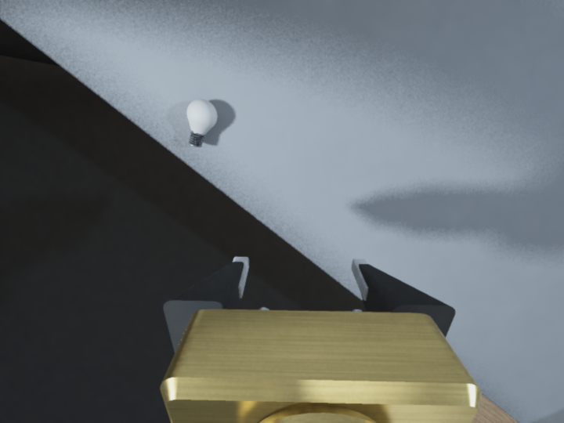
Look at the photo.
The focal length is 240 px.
**Is the bulb seen at 200,120 left or right of the gripper, and by how much? Tell me briefly.**
0.077 m left or so.

**The spot at 503,230, left or right of the fingertips, and how much? Tell me briefly.**
0.232 m right.

**Should the jaws be shifted right to match up with the spot at 459,44?**
yes

**how far ahead along the gripper direction is the spot at 503,230
Tell me briefly.**
0.117 m forward.

